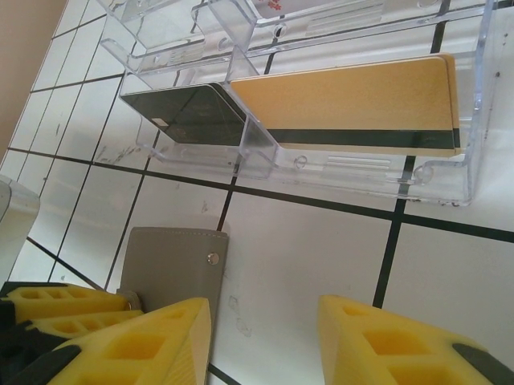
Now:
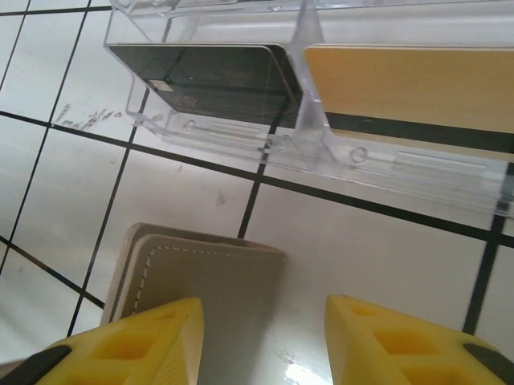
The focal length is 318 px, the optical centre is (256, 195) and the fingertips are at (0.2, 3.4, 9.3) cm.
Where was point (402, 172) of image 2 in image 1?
[331, 172]
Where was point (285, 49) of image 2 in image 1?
[222, 85]
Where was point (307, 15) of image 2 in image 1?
[237, 61]
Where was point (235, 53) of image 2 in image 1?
[194, 91]
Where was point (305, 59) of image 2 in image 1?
[234, 90]
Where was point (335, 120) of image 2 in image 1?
[276, 135]
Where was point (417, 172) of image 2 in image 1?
[341, 171]
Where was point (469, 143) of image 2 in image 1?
[372, 142]
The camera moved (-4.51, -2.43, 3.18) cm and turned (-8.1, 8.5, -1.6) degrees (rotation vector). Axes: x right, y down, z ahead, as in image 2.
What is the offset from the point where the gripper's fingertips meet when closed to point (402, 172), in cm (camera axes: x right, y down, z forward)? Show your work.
In image 1: (331, 172)
Lens distortion: small
Corrected for the turn = (331, 172) rotated by (8.1, -8.5, 1.6) degrees = (285, 129)
Disparity in x = 285 - 402 = -117 px
Pixels from centre = 285 - 256 = 29 px
Depth = (focal length × move right - pixels from centre × move ahead) / disparity = (318 × (-4.51) - 29 × 3.18) / (-117) = (-1434.18 - 92.22) / (-117) = -1526.4 / (-117) = 13.0 cm
Right of the camera = (x - centre x) × depth / focal length = (402 - 256) × 13.0 / 318 = 6.0 cm
Down from the camera = (y - centre y) × depth / focal length = (172 - 195) × 13.0 / 318 = -0.9 cm
From the fingertips = (right, down, depth) - fingertips = (6.0, -0.9, 13.0) - (0.2, 3.4, 9.3) = (5.8, -4.3, 3.7) cm
Between the fingers? no
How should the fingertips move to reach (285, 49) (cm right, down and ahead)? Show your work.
In image 1: (222, 85)
Lens distortion: small
Corrected for the turn = (222, 85) rotated by (8.1, -8.5, 1.6) degrees = (173, 26)
Disparity in x = 173 - 285 = -112 px
Pixels from centre = 173 - 256 = -83 px
Depth = (focal length × move right - pixels from centre × move ahead) / disparity = (318 × (-4.51) - (-83) × 3.18) / (-112) = (-1434.18 - (-263.94)) / (-112) = -1170.24 / (-112) = 10.4 cm
Right of the camera = (x - centre x) × depth / focal length = (285 - 256) × 10.4 / 318 = 0.9 cm
Down from the camera = (y - centre y) × depth / focal length = (49 - 195) × 10.4 / 318 = -4.8 cm
From the fingertips = (right, down, depth) - fingertips = (0.9, -4.8, 10.4) - (0.2, 3.4, 9.3) = (0.7, -8.2, 1.1) cm
Between the fingers? no
